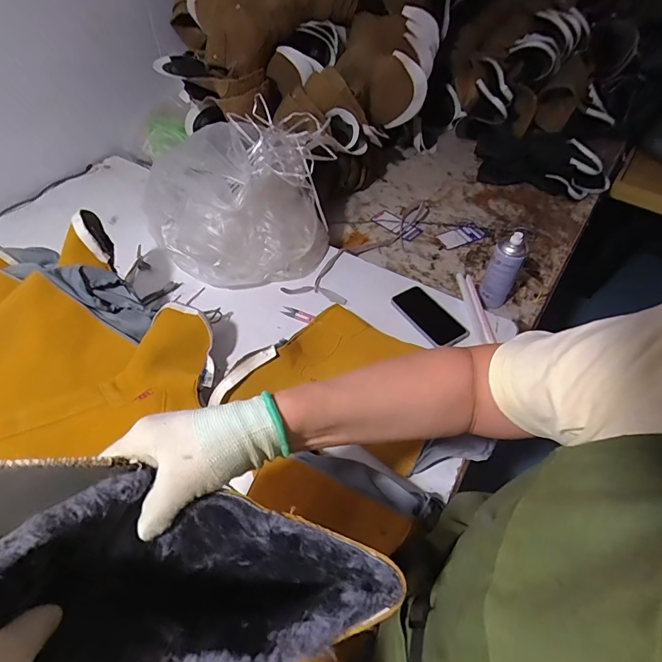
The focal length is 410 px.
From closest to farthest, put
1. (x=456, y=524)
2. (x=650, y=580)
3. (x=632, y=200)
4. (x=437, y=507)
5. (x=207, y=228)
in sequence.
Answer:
1. (x=650, y=580)
2. (x=456, y=524)
3. (x=437, y=507)
4. (x=207, y=228)
5. (x=632, y=200)

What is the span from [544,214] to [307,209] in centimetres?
70.9

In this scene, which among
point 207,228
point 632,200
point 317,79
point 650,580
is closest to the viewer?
point 650,580

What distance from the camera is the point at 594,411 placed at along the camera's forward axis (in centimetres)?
26.7

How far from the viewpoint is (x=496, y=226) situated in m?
1.12

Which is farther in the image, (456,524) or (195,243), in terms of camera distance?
(195,243)

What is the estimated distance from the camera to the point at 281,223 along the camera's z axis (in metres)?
0.82

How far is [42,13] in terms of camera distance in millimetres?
1028

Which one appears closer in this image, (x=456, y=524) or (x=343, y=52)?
(x=456, y=524)

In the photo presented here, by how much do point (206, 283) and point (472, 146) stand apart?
103.2 centimetres

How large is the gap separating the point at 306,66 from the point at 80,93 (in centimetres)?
63.2

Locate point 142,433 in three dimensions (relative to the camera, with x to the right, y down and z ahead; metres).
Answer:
(-0.125, 0.068, 0.274)

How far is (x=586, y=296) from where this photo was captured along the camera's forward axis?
1.83m

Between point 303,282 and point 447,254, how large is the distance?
0.41 meters

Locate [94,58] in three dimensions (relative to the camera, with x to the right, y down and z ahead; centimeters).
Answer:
(-64.9, -74.8, 112.9)

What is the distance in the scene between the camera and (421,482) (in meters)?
0.63

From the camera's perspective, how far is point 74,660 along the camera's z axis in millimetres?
222

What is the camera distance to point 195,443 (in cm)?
26.6

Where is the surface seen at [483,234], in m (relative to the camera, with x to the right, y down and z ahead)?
(0.409, -0.259, 1.104)

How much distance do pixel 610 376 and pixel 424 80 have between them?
1.11 metres

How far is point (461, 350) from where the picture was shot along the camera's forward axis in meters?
0.37

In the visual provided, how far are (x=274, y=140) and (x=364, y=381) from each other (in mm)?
659

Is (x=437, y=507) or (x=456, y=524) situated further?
(x=437, y=507)
